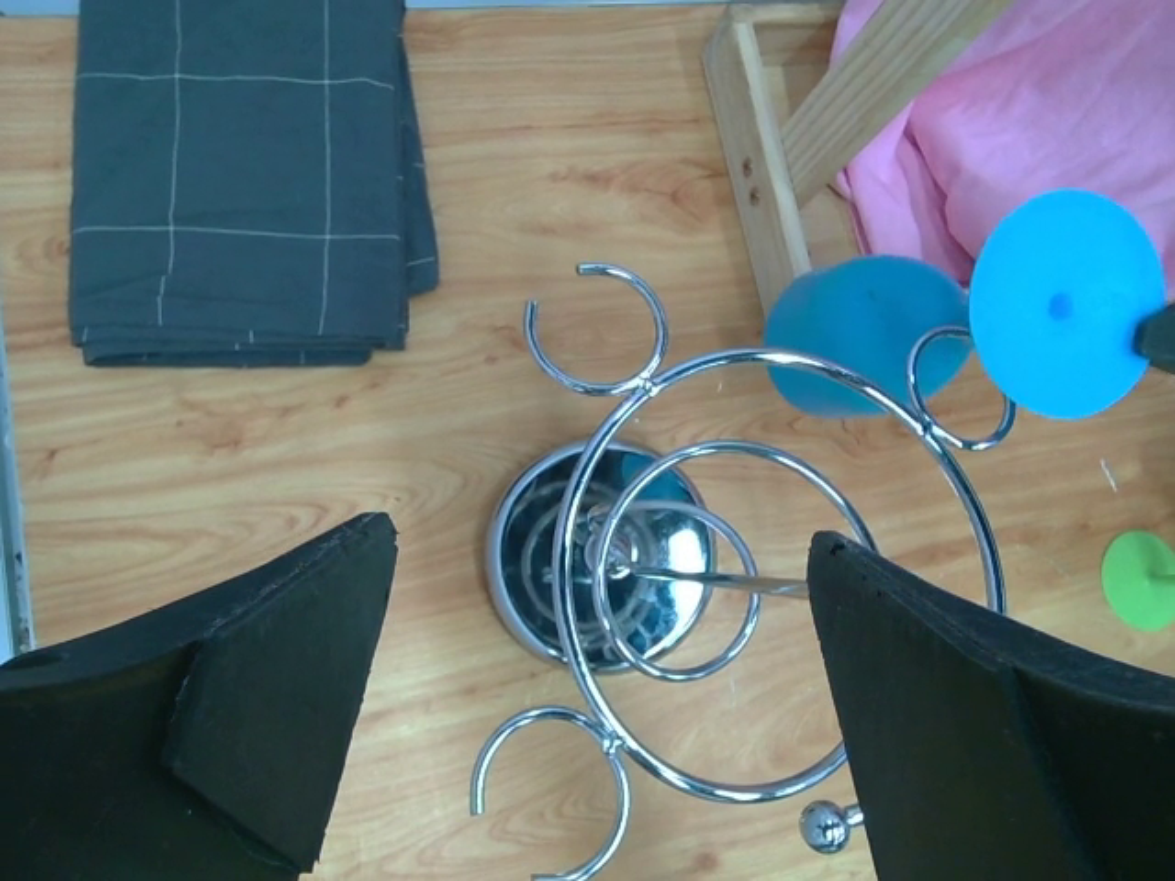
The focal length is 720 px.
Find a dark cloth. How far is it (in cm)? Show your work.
Position in the image: (254, 230)
Edge pixels: (74, 182), (425, 182)
Apparent size = 425 − 74 = 351 px
Actual size ≈ 19.9 cm
Distance = focal length × actual size ÷ apparent size = 720 × 19.9 ÷ 351 = 40.8 cm
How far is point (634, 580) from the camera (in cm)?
43.9
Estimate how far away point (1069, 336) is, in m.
0.237
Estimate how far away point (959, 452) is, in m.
0.524
